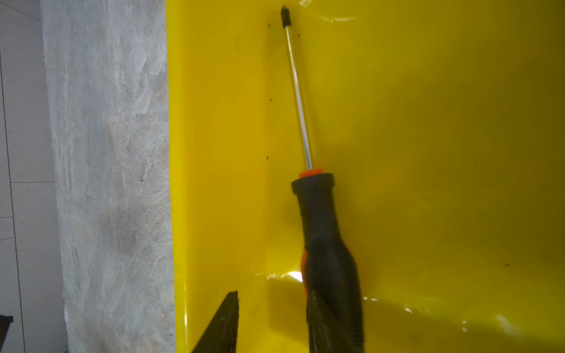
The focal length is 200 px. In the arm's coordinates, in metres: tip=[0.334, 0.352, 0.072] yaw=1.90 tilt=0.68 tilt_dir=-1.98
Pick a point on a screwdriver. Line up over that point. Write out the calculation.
Screwdriver: pixel (330, 277)
Spot straight below the gripper: (308, 262)
Error right in the image ≈ 0.023 m
Error up in the image ≈ 0.010 m (measured parallel to the ground, though from here the point appears below the landing spot)
Image right, in the arm's axes = (cos(yaw), sin(yaw)) = (cos(1.90), sin(1.90)) = (-0.323, 0.946)
Image up, in the arm's axes = (-sin(yaw), cos(yaw)) = (-0.946, -0.323)
Move = error right × image right + error up × image up = 0.023 × (-0.323, 0.946) + 0.010 × (-0.946, -0.323) = (-0.017, 0.019) m
New position = tip + move = (0.334, 0.352) + (-0.017, 0.019) = (0.317, 0.371) m
Length of the move = √((-0.017)² + 0.019²) = 0.025 m
Lined up before the move (within 0.02 m)? 0.025 ≥ 0.02, so no
